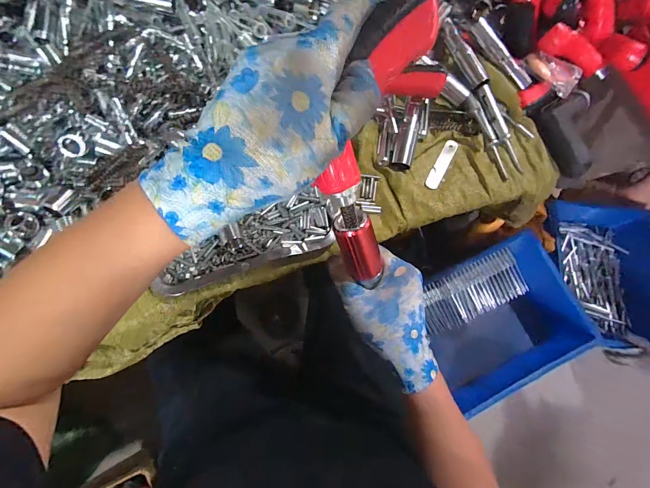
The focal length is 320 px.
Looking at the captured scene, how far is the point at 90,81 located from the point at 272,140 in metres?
0.381

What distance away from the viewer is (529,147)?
47.4 centimetres

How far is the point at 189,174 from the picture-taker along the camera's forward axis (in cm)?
16.2

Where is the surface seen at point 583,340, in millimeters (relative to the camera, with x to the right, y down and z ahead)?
(617, 231, 768)

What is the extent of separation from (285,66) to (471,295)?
2.778 ft

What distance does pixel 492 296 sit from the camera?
0.871 m

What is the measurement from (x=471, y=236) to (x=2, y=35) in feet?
3.025

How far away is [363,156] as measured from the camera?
459 mm

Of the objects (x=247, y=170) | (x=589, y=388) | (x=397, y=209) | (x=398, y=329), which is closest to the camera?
(x=247, y=170)

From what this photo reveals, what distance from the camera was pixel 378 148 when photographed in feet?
1.541

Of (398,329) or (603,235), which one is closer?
(398,329)

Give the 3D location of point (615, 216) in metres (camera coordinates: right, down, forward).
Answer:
(0.926, -0.089, 1.027)

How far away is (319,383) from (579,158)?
50.3cm

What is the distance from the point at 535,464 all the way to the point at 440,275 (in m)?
0.774

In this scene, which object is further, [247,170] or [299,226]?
[299,226]

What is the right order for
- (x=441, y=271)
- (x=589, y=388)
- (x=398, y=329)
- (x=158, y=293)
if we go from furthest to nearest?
(x=589, y=388), (x=441, y=271), (x=158, y=293), (x=398, y=329)

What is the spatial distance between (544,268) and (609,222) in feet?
1.543

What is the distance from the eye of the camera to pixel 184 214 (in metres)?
0.163

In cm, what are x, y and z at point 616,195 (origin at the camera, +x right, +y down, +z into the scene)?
(91.8, -15.3, 101.3)

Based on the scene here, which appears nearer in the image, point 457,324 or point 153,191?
point 153,191

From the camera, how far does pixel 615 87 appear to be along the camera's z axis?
1.662 ft

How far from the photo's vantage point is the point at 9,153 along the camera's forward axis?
1.355 ft

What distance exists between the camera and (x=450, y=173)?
469 mm
